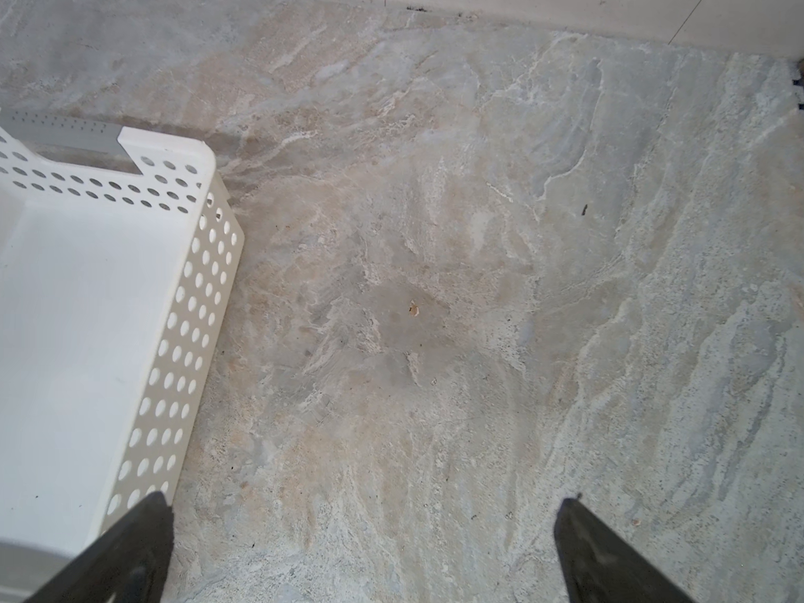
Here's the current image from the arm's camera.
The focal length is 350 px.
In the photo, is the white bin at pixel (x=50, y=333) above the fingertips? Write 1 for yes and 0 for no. 1.
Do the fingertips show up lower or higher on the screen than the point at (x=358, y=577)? Higher.
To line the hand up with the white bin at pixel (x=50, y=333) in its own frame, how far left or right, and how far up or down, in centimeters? 25.6 cm left; 5.3 cm down.
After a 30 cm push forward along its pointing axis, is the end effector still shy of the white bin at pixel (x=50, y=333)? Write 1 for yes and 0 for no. 0
